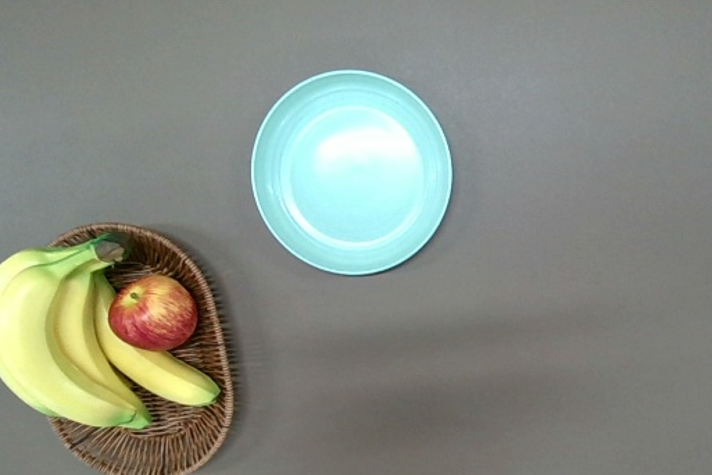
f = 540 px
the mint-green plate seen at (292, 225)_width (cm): 19.7
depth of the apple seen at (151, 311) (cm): 50.8
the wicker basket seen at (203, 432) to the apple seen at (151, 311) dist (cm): 15.3
